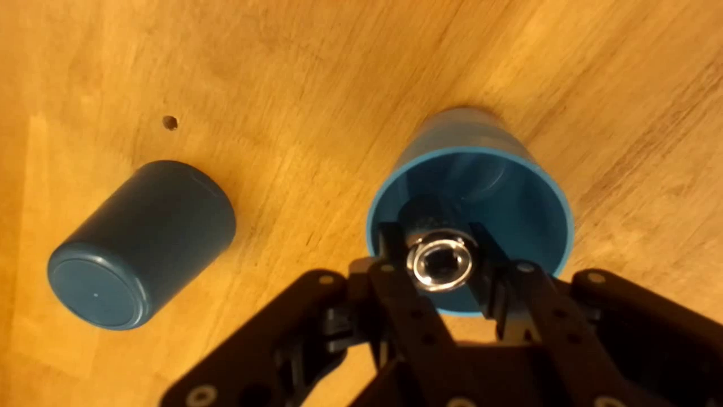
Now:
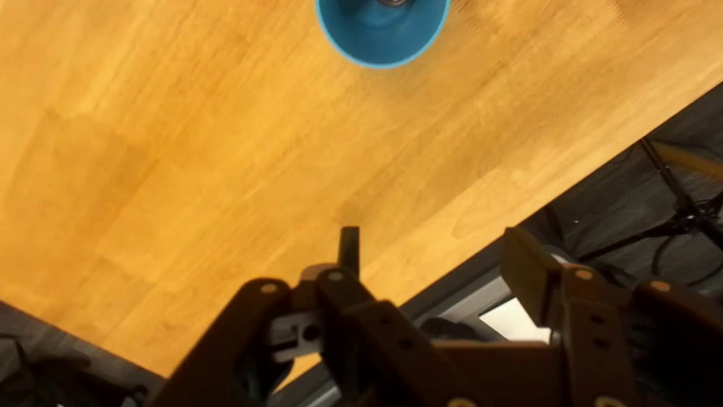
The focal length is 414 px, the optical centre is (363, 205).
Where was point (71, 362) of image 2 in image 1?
out of view
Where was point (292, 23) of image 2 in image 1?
hidden
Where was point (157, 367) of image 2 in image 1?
out of view
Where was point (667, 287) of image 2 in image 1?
on the gripper
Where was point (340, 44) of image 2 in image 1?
hidden
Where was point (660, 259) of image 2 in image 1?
out of view
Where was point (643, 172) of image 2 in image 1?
out of view
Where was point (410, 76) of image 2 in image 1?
hidden
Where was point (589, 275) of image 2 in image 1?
on the gripper
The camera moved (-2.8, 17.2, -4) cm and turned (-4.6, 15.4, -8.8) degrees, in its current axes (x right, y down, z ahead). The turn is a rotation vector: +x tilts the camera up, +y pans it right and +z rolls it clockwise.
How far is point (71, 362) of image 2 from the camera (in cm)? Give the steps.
Match in image 1: out of view, so can't triangulate
Estimated depth: about 164.3 cm
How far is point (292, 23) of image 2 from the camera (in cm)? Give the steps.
Match in image 1: hidden, so can't triangulate
Estimated depth: about 32.1 cm
